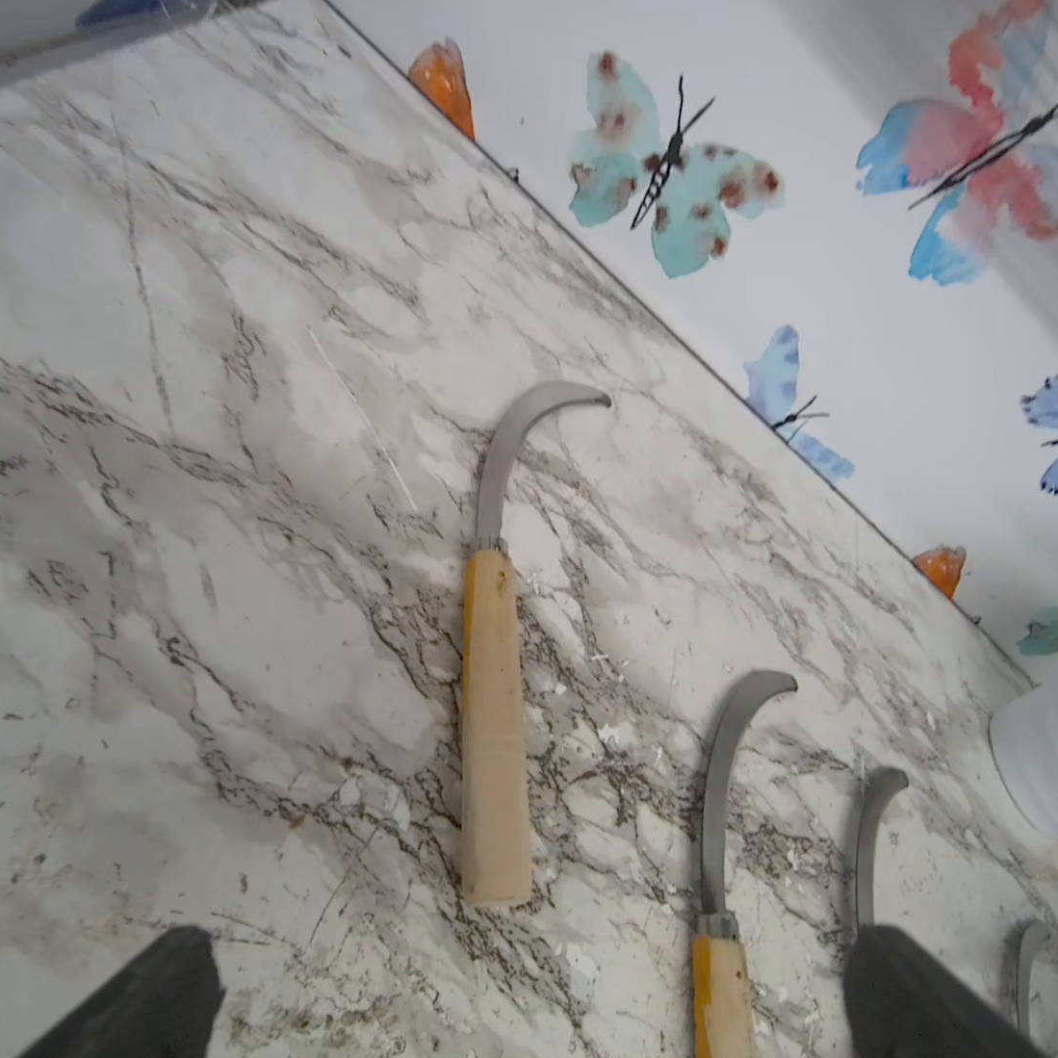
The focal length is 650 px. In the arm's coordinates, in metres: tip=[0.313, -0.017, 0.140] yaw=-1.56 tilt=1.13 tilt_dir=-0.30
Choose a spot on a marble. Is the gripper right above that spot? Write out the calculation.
Marble: pixel (54, 384)
Spot straight below the gripper: (280, 993)
Gap right in the picture ~ -0.110 m
Gap up in the picture ~ 0.167 m
Picture right, in the arm's axes = (cos(yaw), sin(yaw)) = (cos(-1.56), sin(-1.56)) = (0.011, -1.000)
Picture up, in the arm's axes = (-sin(yaw), cos(yaw)) = (1.000, 0.011)
Move = gap right * picture right + gap up * picture up = -0.110 * (0.011, -1.000) + 0.167 * (1.000, 0.011) = (0.166, 0.112) m
Goal = tip + move = (0.313, -0.017) + (0.166, 0.112) = (0.479, 0.095) m
Length of the move = sqrt(0.166**2 + 0.112**2) = 0.200 m
Lined up (within 0.02 m)? 0.200 >= 0.02, so no
